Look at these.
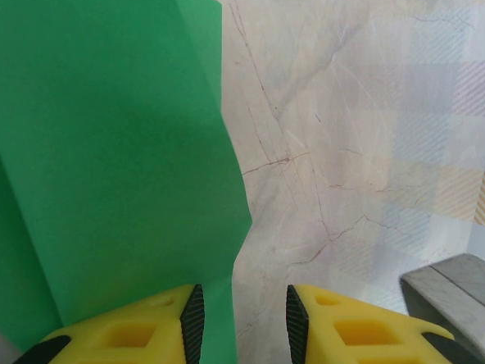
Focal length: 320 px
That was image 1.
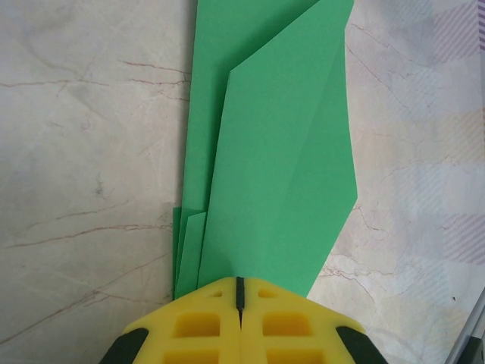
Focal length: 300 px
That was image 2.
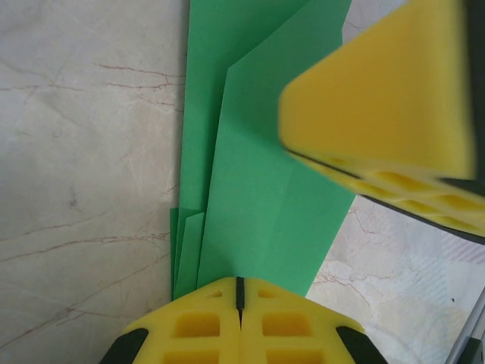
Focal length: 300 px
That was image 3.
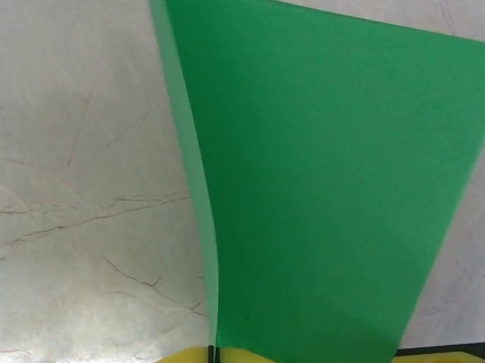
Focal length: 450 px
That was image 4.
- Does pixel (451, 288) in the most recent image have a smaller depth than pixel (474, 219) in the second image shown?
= Yes.
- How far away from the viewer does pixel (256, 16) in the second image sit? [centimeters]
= 10.5
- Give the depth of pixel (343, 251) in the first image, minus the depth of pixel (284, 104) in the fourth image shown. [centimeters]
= 3.1
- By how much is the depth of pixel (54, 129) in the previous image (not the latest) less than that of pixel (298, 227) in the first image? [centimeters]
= 6.7
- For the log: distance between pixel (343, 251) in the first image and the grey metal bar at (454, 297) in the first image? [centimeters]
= 8.4
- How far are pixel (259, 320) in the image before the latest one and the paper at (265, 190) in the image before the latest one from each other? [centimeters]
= 4.7
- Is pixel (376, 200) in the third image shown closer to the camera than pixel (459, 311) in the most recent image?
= Yes.
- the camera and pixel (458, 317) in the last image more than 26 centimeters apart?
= No.
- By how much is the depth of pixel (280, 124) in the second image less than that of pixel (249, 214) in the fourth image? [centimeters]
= 2.8
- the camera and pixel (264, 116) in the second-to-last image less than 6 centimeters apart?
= No.
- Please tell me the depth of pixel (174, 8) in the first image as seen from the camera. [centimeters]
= 7.3
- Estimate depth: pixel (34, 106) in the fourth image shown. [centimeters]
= 11.1
